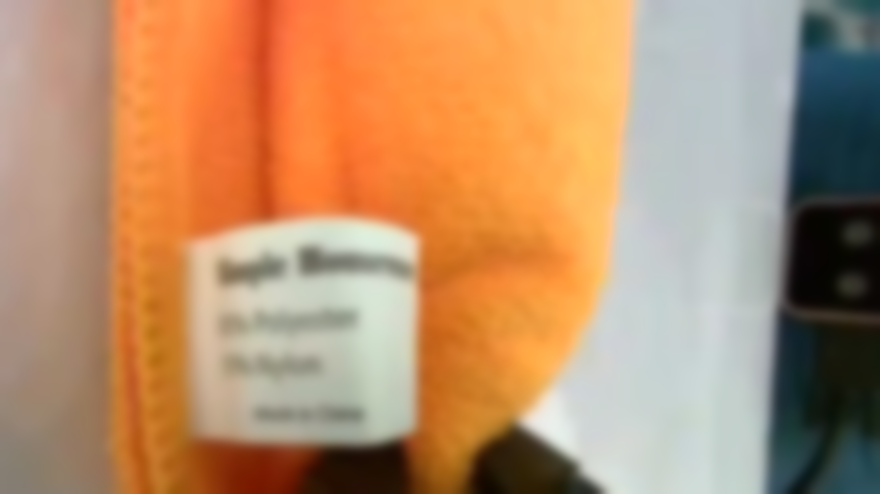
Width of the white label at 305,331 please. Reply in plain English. The white label at 305,331 is approximately 1.2 inches in width.
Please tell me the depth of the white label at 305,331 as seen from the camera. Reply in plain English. The depth of the white label at 305,331 is 3.1 inches.
